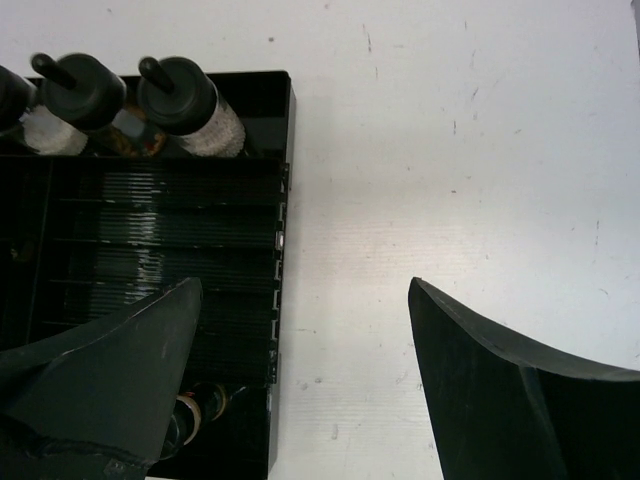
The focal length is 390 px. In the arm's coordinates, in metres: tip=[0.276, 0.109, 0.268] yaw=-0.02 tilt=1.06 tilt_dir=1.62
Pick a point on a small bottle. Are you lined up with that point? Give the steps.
Small bottle: pixel (178, 97)
Going straight down, the gripper lands at: (345, 302)
Offset right in the image ≈ -0.129 m
Offset up in the image ≈ 0.163 m
Image right, in the arm's axes = (cos(yaw), sin(yaw)) = (cos(-0.02), sin(-0.02)) = (1.000, -0.020)
Image up, in the arm's axes = (-sin(yaw), cos(yaw)) = (0.020, 1.000)
Move = offset right × image right + offset up × image up = -0.129 × (1.000, -0.020) + 0.163 × (0.020, 1.000) = (-0.126, 0.166) m
New position = tip + move = (0.276, 0.109) + (-0.126, 0.166) = (0.150, 0.275) m
Distance to move = √((-0.126)² + 0.166²) = 0.208 m
Lined up (within 0.02 m)? 0.208 ≥ 0.02, so no
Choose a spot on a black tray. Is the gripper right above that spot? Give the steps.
Black tray: pixel (101, 229)
Going straight down, the gripper lands at: (345, 302)
Offset right in the image ≈ -0.268 m
Offset up in the image ≈ 0.078 m
Image right, in the arm's axes = (cos(yaw), sin(yaw)) = (cos(-0.02), sin(-0.02)) = (1.000, -0.020)
Image up, in the arm's axes = (-sin(yaw), cos(yaw)) = (0.020, 1.000)
Move = offset right × image right + offset up × image up = -0.268 × (1.000, -0.020) + 0.078 × (0.020, 1.000) = (-0.266, 0.083) m
New position = tip + move = (0.276, 0.109) + (-0.266, 0.083) = (0.010, 0.192) m
Distance to move = √((-0.266)² + 0.083²) = 0.279 m
Lined up (within 0.02 m)? 0.279 ≥ 0.02, so no
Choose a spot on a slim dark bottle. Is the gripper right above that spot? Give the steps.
Slim dark bottle: pixel (83, 92)
Going straight down, the gripper lands at: (345, 302)
Offset right in the image ≈ -0.216 m
Offset up in the image ≈ 0.174 m
Image right, in the arm's axes = (cos(yaw), sin(yaw)) = (cos(-0.02), sin(-0.02)) = (1.000, -0.020)
Image up, in the arm's axes = (-sin(yaw), cos(yaw)) = (0.020, 1.000)
Move = offset right × image right + offset up × image up = -0.216 × (1.000, -0.020) + 0.174 × (0.020, 1.000) = (-0.213, 0.178) m
New position = tip + move = (0.276, 0.109) + (-0.213, 0.178) = (0.063, 0.287) m
Distance to move = √((-0.213)² + 0.178²) = 0.278 m
Lined up (within 0.02 m)? 0.278 ≥ 0.02, so no
